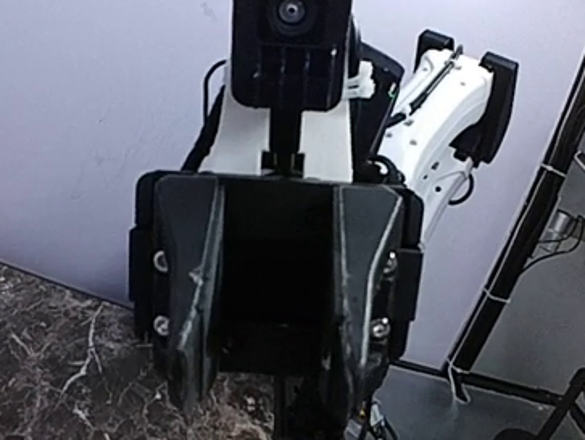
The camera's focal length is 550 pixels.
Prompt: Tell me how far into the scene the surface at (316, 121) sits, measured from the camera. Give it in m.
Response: The distance from the camera to the surface at (316, 121) comes out to 0.19 metres.

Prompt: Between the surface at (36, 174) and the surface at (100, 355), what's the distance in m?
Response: The estimated distance from the surface at (100, 355) to the surface at (36, 174) is 0.29 metres.

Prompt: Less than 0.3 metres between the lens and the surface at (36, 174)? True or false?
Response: false

